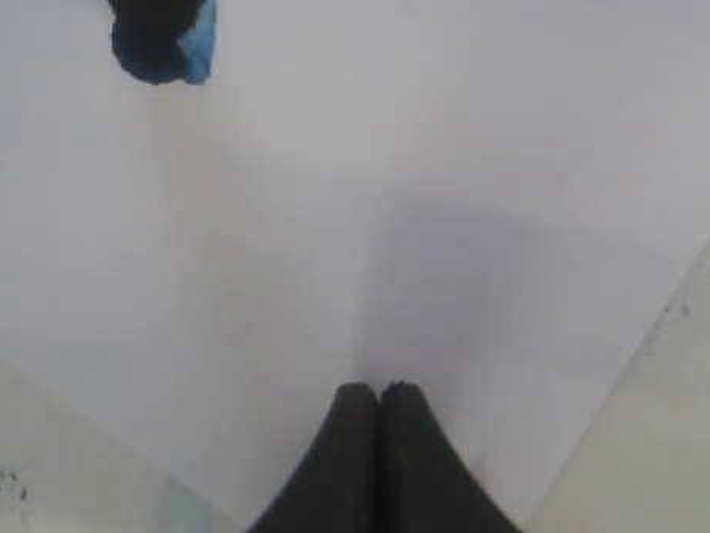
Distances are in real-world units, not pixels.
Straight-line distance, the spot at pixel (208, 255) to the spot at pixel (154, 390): one inch.
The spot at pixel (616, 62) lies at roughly five inches from the camera.
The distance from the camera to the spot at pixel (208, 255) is five inches.
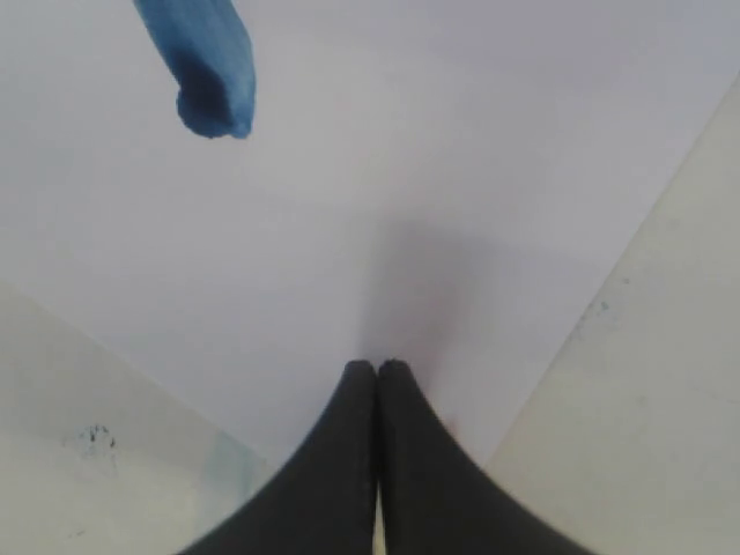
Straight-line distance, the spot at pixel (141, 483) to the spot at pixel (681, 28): seven inches.
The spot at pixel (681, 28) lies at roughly six inches from the camera.
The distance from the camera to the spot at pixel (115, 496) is five inches.
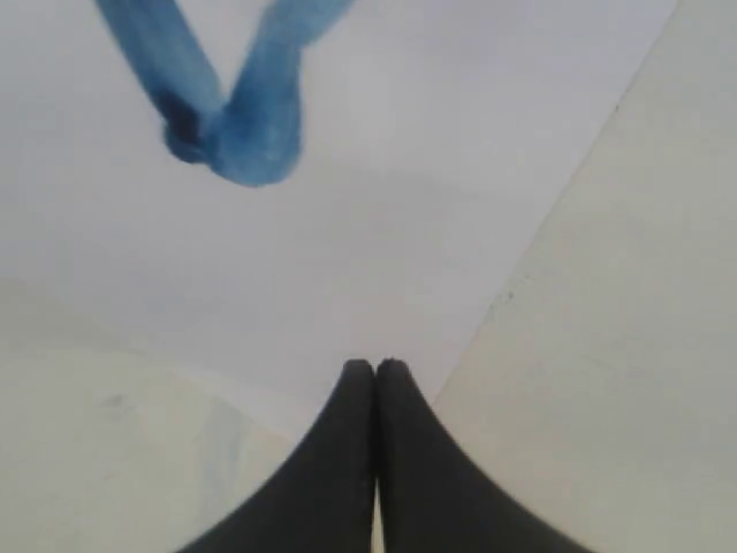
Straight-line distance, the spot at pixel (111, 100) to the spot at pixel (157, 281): two inches.
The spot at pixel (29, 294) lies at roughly six inches from the camera.
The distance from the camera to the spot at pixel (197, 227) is six inches.
